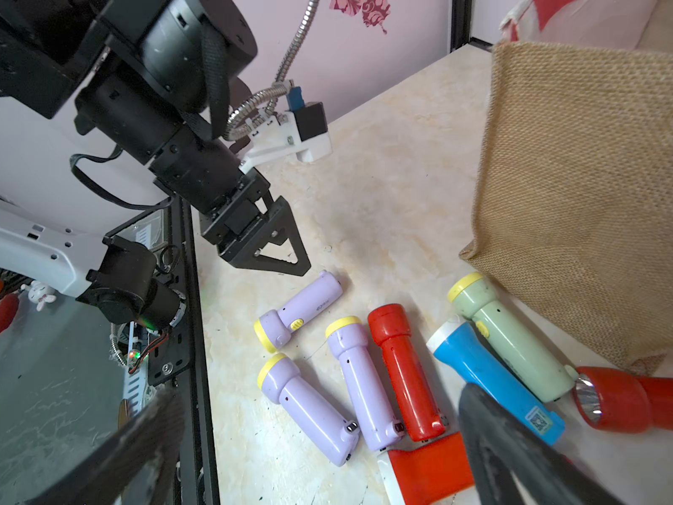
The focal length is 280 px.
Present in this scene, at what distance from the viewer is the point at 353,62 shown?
0.61 meters

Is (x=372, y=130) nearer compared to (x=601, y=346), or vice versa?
(x=601, y=346)

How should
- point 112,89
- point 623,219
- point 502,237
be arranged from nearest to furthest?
point 112,89 → point 623,219 → point 502,237

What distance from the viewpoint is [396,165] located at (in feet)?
1.63

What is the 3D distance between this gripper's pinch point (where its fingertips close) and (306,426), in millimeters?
232

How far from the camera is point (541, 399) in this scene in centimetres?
26.8

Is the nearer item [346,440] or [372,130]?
[346,440]

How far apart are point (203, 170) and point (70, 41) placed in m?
0.10

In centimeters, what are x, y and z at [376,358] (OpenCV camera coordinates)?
(4.6, 11.7, 34.3)

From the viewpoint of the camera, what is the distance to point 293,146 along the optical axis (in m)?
0.25

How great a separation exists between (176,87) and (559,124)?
0.26m

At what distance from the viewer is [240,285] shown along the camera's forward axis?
0.46 m

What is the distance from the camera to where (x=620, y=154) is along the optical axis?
179 mm

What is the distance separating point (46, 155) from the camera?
1.647 ft

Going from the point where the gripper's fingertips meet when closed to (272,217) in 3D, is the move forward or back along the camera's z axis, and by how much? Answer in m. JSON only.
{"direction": "forward", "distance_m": 0.131}

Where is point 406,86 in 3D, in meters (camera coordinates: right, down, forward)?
(0.148, -0.332, 0.606)

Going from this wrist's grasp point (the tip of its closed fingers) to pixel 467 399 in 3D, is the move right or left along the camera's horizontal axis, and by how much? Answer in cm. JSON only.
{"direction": "right", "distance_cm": 4.8}

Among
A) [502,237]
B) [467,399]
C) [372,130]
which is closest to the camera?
[467,399]

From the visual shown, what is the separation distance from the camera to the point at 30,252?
282 millimetres

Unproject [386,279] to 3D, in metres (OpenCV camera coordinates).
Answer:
(0.067, 0.034, 0.391)

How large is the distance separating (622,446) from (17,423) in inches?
30.31

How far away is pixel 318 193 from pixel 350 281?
0.606 feet

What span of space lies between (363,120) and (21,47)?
20.63 inches

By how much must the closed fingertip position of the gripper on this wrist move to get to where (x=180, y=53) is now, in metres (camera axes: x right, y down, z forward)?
(-0.090, -0.161, 0.067)

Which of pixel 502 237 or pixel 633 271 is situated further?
pixel 502 237

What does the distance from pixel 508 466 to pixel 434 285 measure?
0.30m

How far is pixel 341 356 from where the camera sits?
0.32 meters
